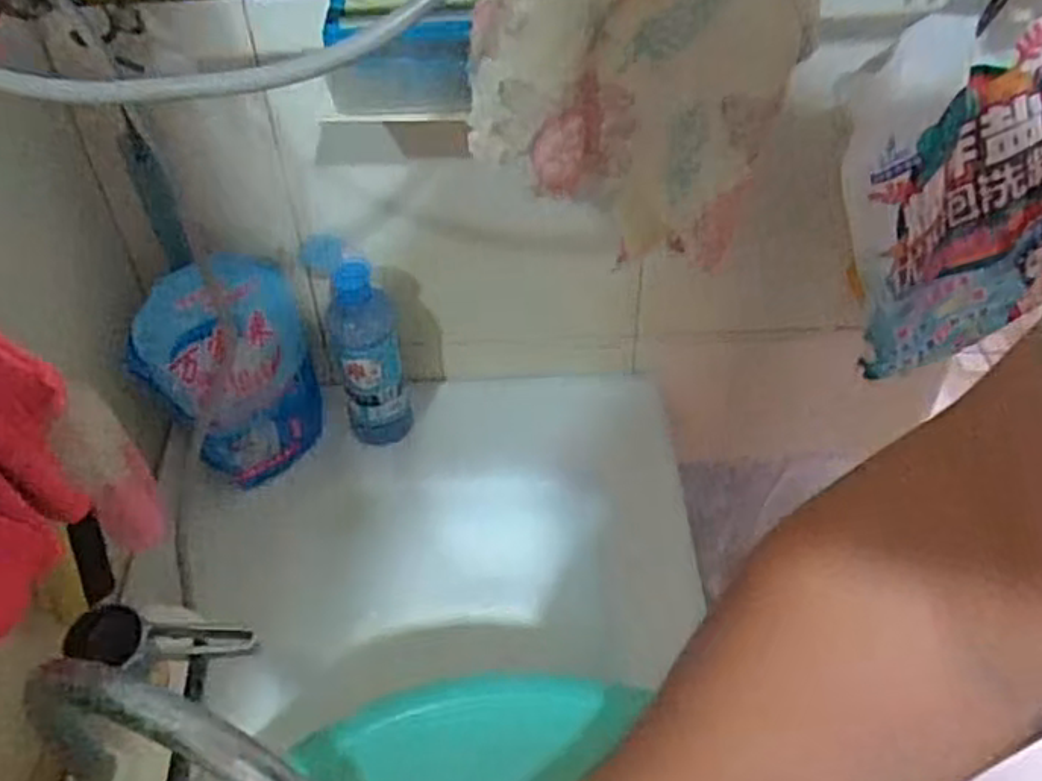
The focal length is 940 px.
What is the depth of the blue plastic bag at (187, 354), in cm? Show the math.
Endpoints: (165, 273), (310, 451)
Physical span ≈ 17.2 cm
Apparent span = √((310 − 165)² + (451 − 273)²) = 230 px
Depth = focal length × physical span ÷ apparent span = 940 × 17.2 ÷ 230 = 70.3 cm
